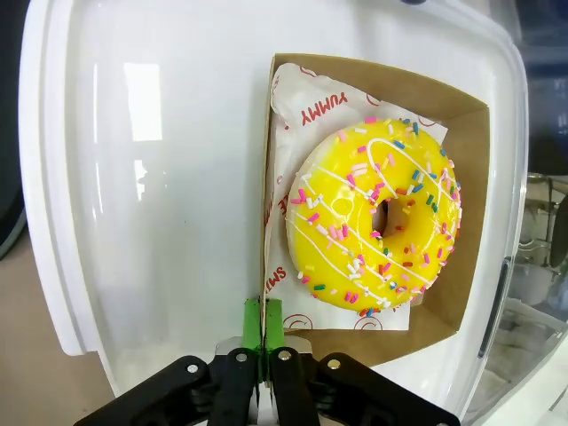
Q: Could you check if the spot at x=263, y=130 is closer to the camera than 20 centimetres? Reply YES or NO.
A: YES.
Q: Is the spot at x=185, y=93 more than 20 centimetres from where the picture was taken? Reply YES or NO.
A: NO.
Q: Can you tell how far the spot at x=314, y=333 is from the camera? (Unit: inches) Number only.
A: 6.2
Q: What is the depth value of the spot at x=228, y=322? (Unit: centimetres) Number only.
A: 15.4
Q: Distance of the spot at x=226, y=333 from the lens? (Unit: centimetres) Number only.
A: 15.5
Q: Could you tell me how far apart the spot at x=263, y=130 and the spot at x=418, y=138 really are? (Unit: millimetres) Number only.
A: 69
